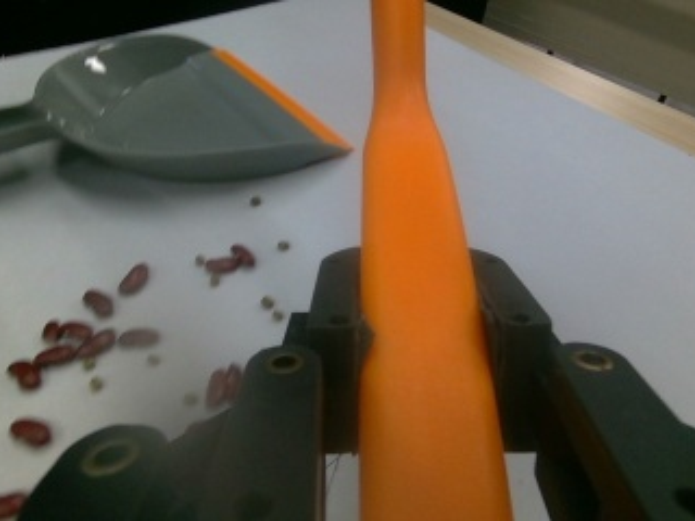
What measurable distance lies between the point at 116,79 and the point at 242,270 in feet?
0.654

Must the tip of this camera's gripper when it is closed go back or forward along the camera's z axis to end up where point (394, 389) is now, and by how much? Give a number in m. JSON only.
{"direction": "back", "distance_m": 0.038}

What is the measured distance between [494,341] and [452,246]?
0.019 metres

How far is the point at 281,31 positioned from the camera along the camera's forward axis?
431mm

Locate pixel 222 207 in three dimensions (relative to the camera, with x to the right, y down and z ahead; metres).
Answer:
(-0.068, -0.029, 0.262)

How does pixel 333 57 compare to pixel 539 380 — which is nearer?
pixel 539 380

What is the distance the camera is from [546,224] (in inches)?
10.05

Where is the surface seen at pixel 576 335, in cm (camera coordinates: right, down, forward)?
(10.2, 3.3, 20.5)

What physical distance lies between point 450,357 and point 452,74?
352 millimetres

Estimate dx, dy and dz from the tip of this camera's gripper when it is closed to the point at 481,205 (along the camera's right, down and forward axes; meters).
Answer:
(0.063, -0.038, 0.154)

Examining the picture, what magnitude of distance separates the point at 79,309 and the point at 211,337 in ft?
0.207

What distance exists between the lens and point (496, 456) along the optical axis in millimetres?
68

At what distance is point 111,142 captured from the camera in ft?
0.984

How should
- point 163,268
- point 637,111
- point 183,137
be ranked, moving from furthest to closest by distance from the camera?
point 637,111 > point 183,137 > point 163,268

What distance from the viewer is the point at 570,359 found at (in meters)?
0.068

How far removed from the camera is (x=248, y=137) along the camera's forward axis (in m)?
0.303

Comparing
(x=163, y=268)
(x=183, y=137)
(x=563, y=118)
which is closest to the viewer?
(x=163, y=268)

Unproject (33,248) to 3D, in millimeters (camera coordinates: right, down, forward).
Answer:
(-155, -6, 239)

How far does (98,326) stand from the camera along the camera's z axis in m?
0.207

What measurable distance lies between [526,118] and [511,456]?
0.814ft

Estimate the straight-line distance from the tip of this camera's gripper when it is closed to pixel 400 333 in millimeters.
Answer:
34

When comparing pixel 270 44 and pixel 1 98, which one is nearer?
pixel 1 98

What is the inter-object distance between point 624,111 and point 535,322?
38.9 centimetres

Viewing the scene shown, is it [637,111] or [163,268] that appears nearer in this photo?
[163,268]

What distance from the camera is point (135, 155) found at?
0.821ft

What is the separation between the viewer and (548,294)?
8.69 inches

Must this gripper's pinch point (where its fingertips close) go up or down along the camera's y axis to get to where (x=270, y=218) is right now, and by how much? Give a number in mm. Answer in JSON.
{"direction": "up", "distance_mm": 29}
